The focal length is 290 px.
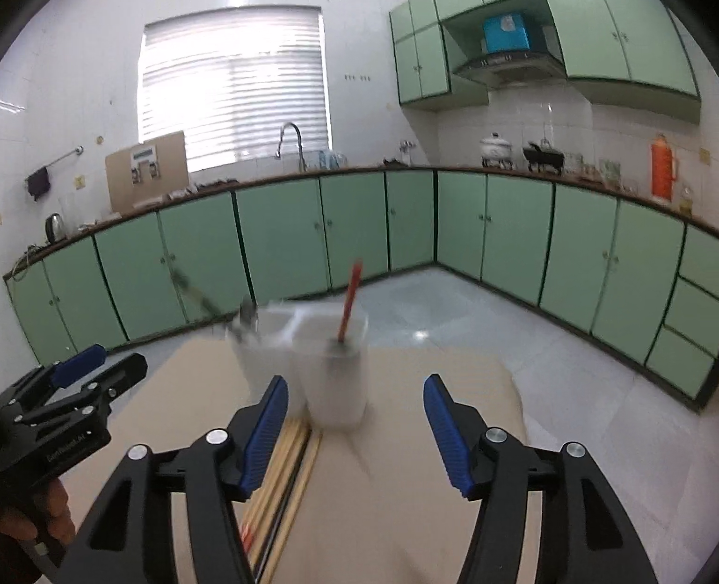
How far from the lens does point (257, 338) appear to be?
0.277 meters

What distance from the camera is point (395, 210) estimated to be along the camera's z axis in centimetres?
186.8

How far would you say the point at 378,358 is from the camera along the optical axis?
0.432 metres

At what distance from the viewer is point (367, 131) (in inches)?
83.17

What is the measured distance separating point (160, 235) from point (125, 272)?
30.2 centimetres

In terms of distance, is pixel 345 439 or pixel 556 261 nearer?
pixel 345 439

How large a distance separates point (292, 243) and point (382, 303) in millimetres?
629

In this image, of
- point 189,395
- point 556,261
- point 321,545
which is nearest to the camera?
point 321,545

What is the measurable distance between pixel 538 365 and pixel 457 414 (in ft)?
4.160

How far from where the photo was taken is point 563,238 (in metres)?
1.163

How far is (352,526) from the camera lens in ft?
0.641

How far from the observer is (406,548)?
170 mm

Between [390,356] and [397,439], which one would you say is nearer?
[397,439]

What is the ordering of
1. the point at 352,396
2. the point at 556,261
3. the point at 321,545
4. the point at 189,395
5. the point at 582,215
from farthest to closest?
the point at 556,261 > the point at 582,215 > the point at 189,395 > the point at 352,396 > the point at 321,545

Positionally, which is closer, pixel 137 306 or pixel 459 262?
pixel 137 306

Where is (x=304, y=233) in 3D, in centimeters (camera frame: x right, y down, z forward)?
(-31.5, -34.0, 160.9)

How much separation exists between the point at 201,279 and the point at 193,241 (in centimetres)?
22.1

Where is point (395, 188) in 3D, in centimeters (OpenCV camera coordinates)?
(23.9, -68.9, 181.1)

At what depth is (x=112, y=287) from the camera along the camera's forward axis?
46.36 inches

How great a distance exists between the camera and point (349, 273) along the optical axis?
1840mm

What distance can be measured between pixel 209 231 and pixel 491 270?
5.531 feet

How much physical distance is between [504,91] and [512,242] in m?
1.295

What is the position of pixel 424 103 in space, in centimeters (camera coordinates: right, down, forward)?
(54.7, -159.4, 199.4)
